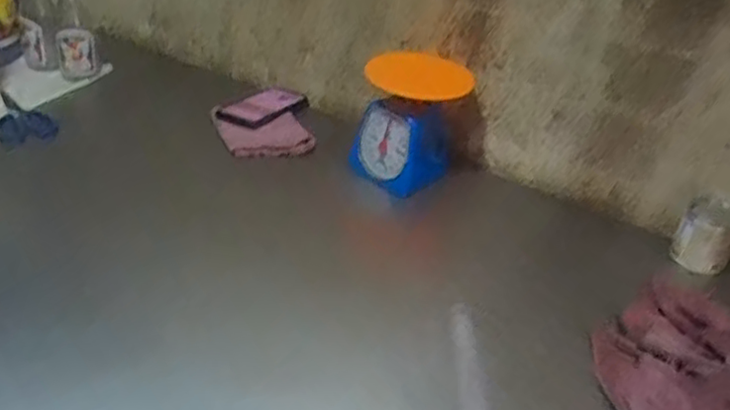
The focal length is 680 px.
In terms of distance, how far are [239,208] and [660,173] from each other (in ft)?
2.20

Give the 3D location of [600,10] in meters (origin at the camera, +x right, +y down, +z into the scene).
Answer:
(0.315, -0.260, 0.907)

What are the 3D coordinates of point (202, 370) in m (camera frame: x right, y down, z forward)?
(-0.168, 0.171, 0.701)

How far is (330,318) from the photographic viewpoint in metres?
0.80

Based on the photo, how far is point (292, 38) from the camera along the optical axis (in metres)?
1.22

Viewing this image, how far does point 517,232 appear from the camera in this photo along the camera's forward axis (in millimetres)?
1133

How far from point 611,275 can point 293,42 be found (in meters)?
0.67

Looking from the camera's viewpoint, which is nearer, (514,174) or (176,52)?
(514,174)

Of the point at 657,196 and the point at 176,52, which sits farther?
the point at 176,52

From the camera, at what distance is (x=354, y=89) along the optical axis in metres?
1.17

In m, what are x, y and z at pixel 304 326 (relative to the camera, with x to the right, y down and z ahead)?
(-0.070, 0.141, 0.788)

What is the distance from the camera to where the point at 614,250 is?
101.9 cm

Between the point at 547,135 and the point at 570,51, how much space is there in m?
0.15

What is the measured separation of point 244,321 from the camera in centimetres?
81.2

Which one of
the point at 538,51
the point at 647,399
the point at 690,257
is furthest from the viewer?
the point at 538,51

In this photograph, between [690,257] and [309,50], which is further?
[309,50]

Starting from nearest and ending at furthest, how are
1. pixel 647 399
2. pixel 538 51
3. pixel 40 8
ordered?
1. pixel 647 399
2. pixel 538 51
3. pixel 40 8

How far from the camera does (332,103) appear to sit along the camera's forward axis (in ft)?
4.00

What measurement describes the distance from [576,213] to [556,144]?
4.54 inches

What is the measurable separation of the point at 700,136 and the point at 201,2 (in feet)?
2.96

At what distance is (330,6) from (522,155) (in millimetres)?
406

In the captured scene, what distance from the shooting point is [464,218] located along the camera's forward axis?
3.806 feet

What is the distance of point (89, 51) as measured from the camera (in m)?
1.20
